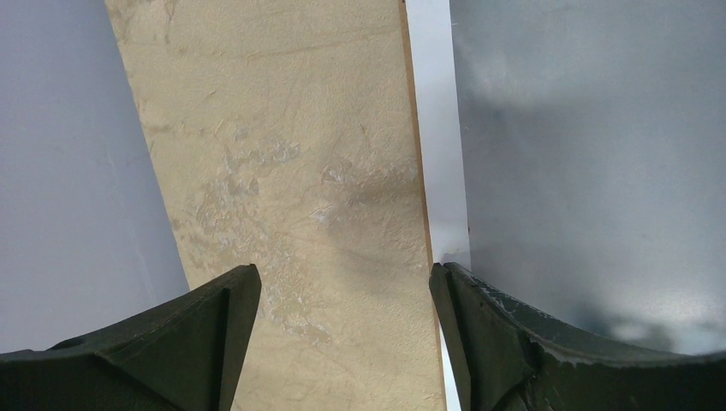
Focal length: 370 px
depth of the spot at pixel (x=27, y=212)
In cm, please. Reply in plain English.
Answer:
The spot at pixel (x=27, y=212) has a depth from the camera of 21.8 cm.
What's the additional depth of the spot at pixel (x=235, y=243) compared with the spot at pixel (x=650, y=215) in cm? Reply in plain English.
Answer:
Measured from the camera, the spot at pixel (x=235, y=243) sits behind the spot at pixel (x=650, y=215) by 10.8 cm.
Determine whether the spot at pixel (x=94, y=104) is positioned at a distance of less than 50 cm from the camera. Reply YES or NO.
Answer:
YES.
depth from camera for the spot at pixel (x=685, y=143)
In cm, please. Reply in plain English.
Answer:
From the lens, the spot at pixel (x=685, y=143) is about 10.5 cm away.
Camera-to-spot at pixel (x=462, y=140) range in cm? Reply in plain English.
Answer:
Measured from the camera, the spot at pixel (x=462, y=140) is 13.8 cm away.
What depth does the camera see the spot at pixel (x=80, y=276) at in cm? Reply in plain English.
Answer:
Seen from the camera, the spot at pixel (x=80, y=276) lies at a depth of 24.6 cm.
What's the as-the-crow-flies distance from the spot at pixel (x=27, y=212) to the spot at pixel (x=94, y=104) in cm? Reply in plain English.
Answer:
Measured in 3D, the distance from the spot at pixel (x=27, y=212) to the spot at pixel (x=94, y=104) is 7.9 cm.
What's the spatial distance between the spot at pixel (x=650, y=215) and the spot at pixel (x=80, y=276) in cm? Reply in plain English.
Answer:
The straight-line distance between the spot at pixel (x=650, y=215) and the spot at pixel (x=80, y=276) is 31.6 cm.
